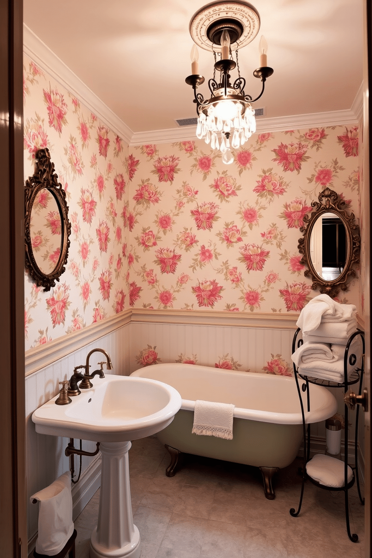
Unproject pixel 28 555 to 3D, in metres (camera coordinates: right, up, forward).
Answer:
(-0.82, -1.44, 1.87)

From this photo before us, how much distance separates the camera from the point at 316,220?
2.76 m

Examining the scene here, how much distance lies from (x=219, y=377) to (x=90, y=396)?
1205mm

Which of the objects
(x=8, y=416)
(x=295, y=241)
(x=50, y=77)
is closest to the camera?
(x=8, y=416)

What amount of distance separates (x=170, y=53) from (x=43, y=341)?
5.53 ft

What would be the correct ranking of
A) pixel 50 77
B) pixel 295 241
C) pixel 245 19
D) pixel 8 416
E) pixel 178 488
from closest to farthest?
pixel 8 416, pixel 245 19, pixel 50 77, pixel 178 488, pixel 295 241

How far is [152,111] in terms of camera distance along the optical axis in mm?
2641

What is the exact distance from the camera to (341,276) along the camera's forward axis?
8.84 ft

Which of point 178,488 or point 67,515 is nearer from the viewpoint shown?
point 67,515

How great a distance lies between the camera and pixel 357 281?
8.82ft

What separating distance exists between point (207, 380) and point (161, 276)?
961mm

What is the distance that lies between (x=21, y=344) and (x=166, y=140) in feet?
8.86

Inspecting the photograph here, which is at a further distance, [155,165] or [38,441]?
[155,165]

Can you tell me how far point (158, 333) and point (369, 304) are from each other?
2.53m

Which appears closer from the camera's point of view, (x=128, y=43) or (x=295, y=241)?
(x=128, y=43)

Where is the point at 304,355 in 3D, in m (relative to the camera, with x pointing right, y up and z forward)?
(0.70, -0.45, 2.11)

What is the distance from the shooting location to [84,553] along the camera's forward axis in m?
1.86

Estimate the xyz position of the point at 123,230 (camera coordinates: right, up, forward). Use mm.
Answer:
(-538, 415, 3082)

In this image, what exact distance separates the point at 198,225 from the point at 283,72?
4.22ft

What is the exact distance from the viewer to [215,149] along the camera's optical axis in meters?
2.95

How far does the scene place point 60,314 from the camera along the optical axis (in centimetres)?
210

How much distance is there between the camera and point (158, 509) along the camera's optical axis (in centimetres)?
219

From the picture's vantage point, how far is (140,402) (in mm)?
2160
